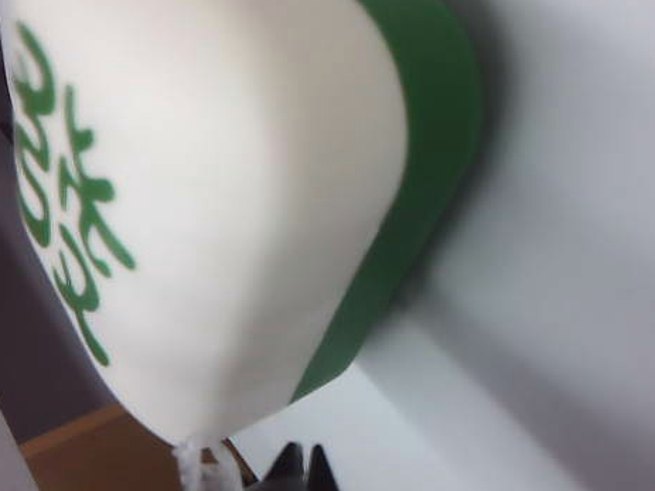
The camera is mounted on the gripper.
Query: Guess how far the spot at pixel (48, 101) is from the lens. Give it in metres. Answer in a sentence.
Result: From the viewpoint of this photo, the spot at pixel (48, 101) is 0.105 m away.
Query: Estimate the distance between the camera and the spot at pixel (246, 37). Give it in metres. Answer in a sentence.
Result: The camera depth at the spot at pixel (246, 37) is 0.081 m.
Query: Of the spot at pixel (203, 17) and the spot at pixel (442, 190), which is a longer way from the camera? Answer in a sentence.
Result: Between the spot at pixel (203, 17) and the spot at pixel (442, 190), the object deeper in the scene is the spot at pixel (442, 190).
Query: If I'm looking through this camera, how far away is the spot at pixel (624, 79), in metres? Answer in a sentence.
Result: The photo places the spot at pixel (624, 79) at a depth of 0.095 m.
